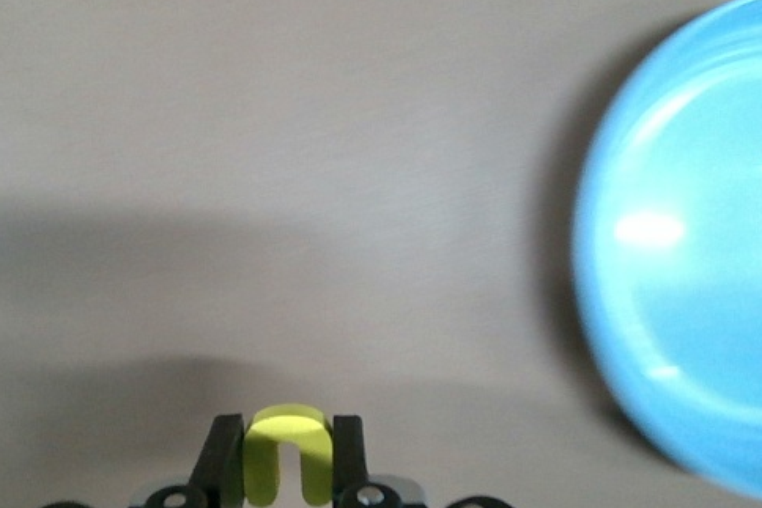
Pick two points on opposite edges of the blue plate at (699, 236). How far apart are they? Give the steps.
True size ~ 16.8 cm
Edges: (700, 18), (700, 472)
Apparent size = 472 - 18 = 454 px
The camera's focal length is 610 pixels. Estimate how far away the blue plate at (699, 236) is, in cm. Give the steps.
Distance from the camera = focal length * true size / apparent size = 610 * 16.8 / 454 = 22.6 cm
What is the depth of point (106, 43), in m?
0.228
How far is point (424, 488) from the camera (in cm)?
23.8
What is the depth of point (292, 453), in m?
0.230
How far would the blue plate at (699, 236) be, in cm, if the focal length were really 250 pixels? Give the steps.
Distance from the camera = focal length * true size / apparent size = 250 * 16.8 / 454 = 9.3 cm
